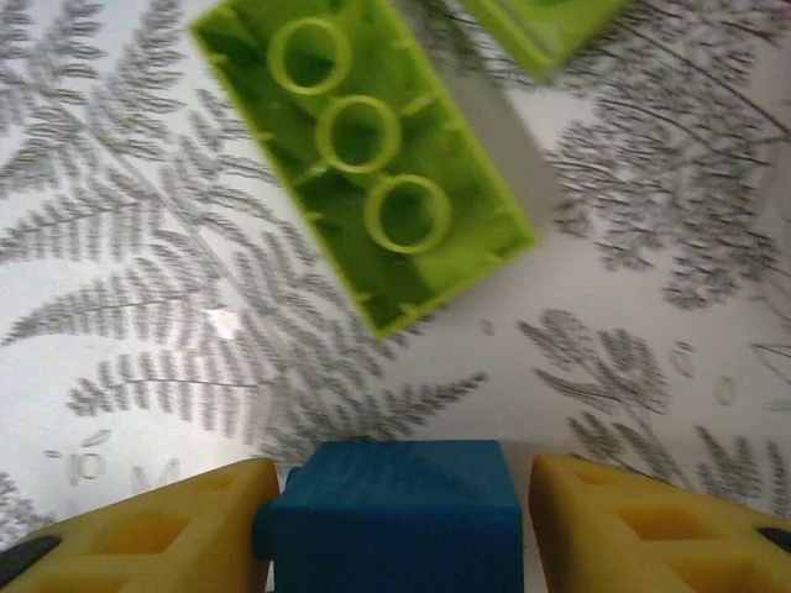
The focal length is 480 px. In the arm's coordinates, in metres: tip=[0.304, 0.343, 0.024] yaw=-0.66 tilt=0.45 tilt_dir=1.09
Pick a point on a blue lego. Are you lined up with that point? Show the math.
Blue lego: pixel (391, 524)
Where the gripper would land: (405, 479)
Error right in the picture ≈ -0.001 m
Error up in the picture ≈ 0.000 m
Picture right, in the arm's axes = (cos(yaw), sin(yaw)) = (cos(-0.66), sin(-0.66)) = (0.790, -0.613)
Picture up, in the arm's axes = (-sin(yaw), cos(yaw)) = (0.613, 0.790)
Move = error right × picture right + error up × picture up = -0.001 × (0.790, -0.613) + 0.000 × (0.613, 0.790) = (-0.001, 0.001) m
Goal = tip + move = (0.304, 0.343) + (-0.001, 0.001) = (0.303, 0.344) m
Length of the move = √((-0.001)² + 0.001²) = 0.001 m
Lined up (within 0.02 m)? 0.001 < 0.02, so yes
